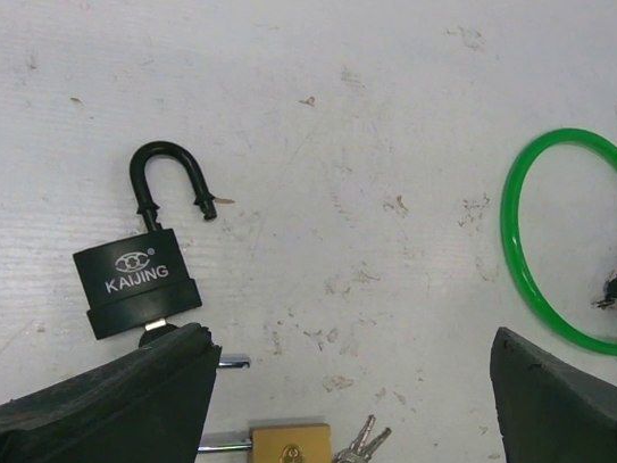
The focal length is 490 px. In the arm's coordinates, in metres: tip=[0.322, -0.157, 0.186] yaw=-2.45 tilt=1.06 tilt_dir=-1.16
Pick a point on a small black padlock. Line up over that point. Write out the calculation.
Small black padlock: at (139, 284)
Going straight down, the gripper lands at: (234, 332)
Offset right in the image: about -0.056 m
Offset up in the image: about 0.025 m
Image right, in the arm's axes = (cos(yaw), sin(yaw)) = (cos(-2.45), sin(-2.45)) = (-0.770, -0.638)
Image up, in the arm's axes = (-sin(yaw), cos(yaw)) = (0.638, -0.770)
Move = offset right * image right + offset up * image up = -0.056 * (-0.770, -0.638) + 0.025 * (0.638, -0.770) = (0.059, 0.016) m
Goal = tip + move = (0.322, -0.157) + (0.059, 0.016) = (0.381, -0.141) m
Length of the move = sqrt(0.059^2 + 0.016^2) = 0.061 m
Lined up before moving (within 0.02 m)? 0.061 >= 0.02, so no
